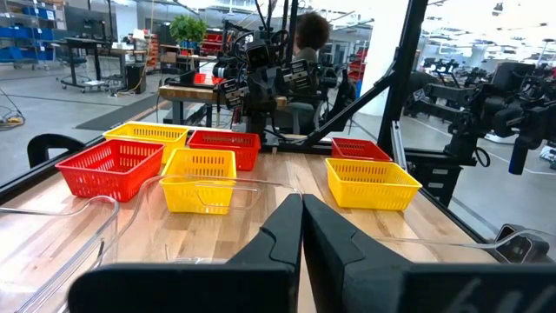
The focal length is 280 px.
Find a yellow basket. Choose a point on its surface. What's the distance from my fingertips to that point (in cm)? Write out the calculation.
Where the fingertips would meet: at (305, 208), depth: about 11.0 cm
Yellow basket: at (367, 189), depth: about 50.0 cm
Ahead = object depth - fingertip depth = 50.0 - 11.0 = 39.0 cm
Right of the fingertips: about 14.7 cm
Down from the fingertips: about 3.6 cm
Total distance = sqrt(ahead^2 + right^2 + down^2) = sqrt(39.0^2 + 14.7^2 + 3.6^2) = 41.8 cm
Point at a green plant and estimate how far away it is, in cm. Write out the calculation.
Position in the image: (188, 27)
Opposite edges: (170, 28), (205, 28)
Apparent span = 205 - 170 = 35 px
True span: about 21.2 cm
Distance from the camera = focal length * true span / apparent span = 280 * 21.2 / 35 = 169.6 cm
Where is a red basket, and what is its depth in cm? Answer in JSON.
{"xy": [110, 177], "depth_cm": 42.8}
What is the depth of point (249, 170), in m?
0.64
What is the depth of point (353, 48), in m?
4.44
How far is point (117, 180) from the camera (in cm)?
43.0
